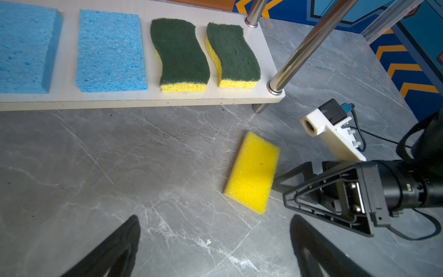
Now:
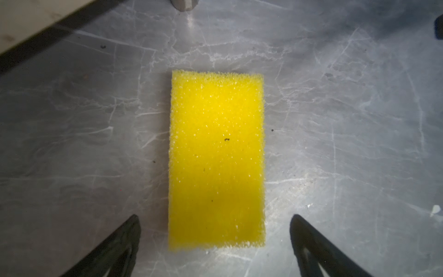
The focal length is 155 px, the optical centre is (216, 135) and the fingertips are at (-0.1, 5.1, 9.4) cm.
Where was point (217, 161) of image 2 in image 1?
[255, 170]
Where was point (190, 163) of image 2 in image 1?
[245, 165]
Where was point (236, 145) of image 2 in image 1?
[264, 167]
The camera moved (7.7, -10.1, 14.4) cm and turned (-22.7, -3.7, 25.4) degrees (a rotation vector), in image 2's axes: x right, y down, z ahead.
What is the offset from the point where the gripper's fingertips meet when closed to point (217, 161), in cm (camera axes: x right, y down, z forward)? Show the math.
In image 1: (255, 170)
Lens distortion: small
Without the rotation = (255, 170) rotated by (22.7, 3.7, -25.4) degrees = (264, 87)
Shift in y = 87 - 161 = -74 px
Pixels from centre = 87 - 135 = -48 px
Depth = (focal length * move down - pixels from centre * move ahead) / shift = (155 * (-10.1) - (-48) * 14.4) / (-74) = (-1565.5 - (-691.2)) / (-74) = -874.3 / (-74) = 11.8 cm
Right of the camera: about 0.1 cm
Down from the camera: about 1.8 cm
Offset = (right, down, depth) - fingertips = (0.1, 1.8, 11.8) - (-0.1, 5.1, 9.4) = (0.2, -3.3, 2.4) cm
Between the fingers? no
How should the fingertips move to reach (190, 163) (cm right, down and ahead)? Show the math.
In image 1: (245, 165)
Lens distortion: small
Without the rotation = (245, 165) rotated by (22.7, 3.7, -25.4) degrees = (253, 86)
Shift in y = 86 - 163 = -77 px
Pixels from centre = 86 - 135 = -49 px
Depth = (focal length * move down - pixels from centre * move ahead) / shift = (155 * (-10.1) - (-49) * 14.4) / (-77) = (-1565.5 - (-705.6)) / (-77) = -859.9 / (-77) = 11.2 cm
Right of the camera = (x - centre x) * depth / focal length = (190 - 216) * 11.2 / 155 = -1.9 cm
Down from the camera = (y - centre y) * depth / focal length = (163 - 135) * 11.2 / 155 = 2.0 cm
Offset = (right, down, depth) - fingertips = (-1.9, 2.0, 11.2) - (-0.1, 5.1, 9.4) = (-1.8, -3.1, 1.8) cm
Between the fingers? no
